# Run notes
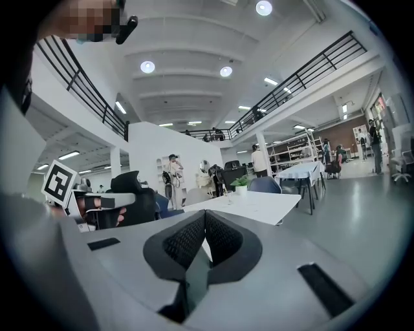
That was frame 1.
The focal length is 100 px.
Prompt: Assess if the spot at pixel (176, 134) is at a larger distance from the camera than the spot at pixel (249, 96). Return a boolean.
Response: False

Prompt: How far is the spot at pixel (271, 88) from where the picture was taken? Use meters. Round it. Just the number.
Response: 4.5

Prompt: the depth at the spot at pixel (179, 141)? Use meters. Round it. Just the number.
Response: 3.8

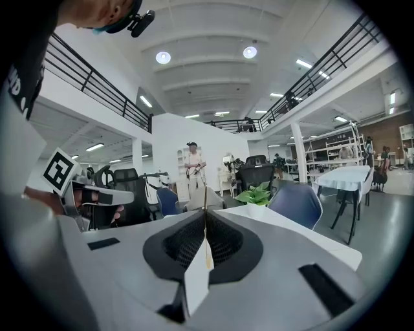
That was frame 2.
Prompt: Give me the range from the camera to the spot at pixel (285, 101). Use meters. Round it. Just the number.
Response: 3.1

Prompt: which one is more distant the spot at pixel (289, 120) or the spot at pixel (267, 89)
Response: spot at pixel (267, 89)

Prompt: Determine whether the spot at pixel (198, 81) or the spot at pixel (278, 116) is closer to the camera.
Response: spot at pixel (278, 116)

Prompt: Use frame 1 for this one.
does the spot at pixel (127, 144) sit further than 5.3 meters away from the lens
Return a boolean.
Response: False

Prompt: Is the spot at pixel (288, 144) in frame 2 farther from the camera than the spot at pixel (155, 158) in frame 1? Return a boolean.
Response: True

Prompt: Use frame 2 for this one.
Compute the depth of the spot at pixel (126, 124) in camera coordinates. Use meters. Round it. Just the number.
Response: 2.3

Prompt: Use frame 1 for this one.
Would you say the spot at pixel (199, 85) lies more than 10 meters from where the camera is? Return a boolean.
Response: False

